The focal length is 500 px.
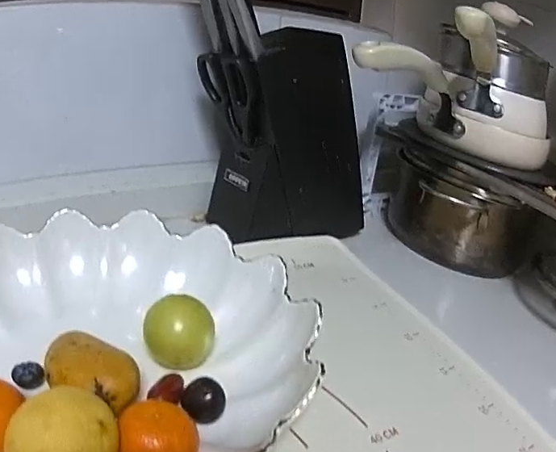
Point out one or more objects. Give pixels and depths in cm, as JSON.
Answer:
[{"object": "yellow lemon", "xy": [60, 439], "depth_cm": 18.7}, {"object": "white scalloped bowl", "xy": [79, 276], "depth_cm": 36.7}, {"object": "black knife block", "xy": [280, 139], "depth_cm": 47.9}, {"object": "green fruit", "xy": [177, 328], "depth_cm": 30.6}, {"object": "mango", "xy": [91, 370], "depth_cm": 25.6}, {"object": "bear-print mat", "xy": [466, 421], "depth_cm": 33.5}]

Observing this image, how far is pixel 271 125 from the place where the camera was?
466 mm

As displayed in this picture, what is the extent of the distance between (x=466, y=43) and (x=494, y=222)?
20.5 centimetres

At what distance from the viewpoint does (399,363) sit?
386 millimetres

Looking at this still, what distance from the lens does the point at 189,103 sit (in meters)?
0.54

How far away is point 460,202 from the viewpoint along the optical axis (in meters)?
0.54

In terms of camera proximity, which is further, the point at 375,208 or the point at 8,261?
the point at 375,208

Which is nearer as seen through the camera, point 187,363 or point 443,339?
point 187,363

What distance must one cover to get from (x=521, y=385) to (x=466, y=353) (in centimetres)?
6.1

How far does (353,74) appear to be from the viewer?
1.888 ft

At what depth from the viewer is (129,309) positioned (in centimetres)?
36.7

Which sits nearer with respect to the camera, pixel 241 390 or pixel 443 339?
pixel 241 390

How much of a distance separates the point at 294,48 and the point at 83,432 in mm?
382

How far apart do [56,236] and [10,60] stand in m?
0.20

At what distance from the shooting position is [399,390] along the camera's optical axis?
35.7 cm

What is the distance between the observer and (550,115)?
0.57 metres

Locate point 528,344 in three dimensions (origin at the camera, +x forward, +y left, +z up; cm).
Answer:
(45.6, -26.3, -10.4)

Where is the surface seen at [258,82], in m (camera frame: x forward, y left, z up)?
(0.443, 0.013, 0.131)
